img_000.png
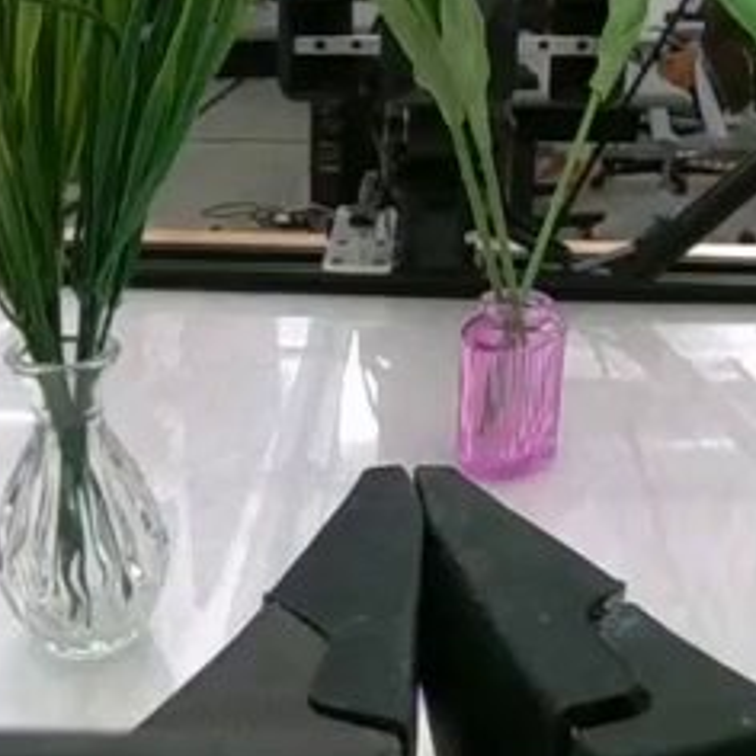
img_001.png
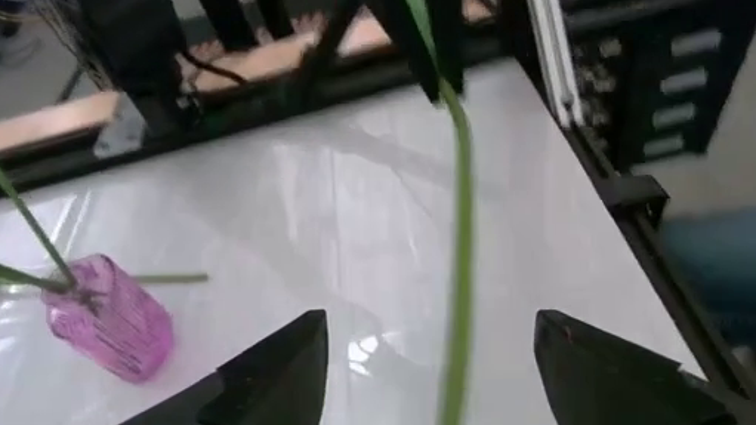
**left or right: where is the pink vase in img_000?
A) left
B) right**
B)

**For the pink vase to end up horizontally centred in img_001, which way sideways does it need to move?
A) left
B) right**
B)

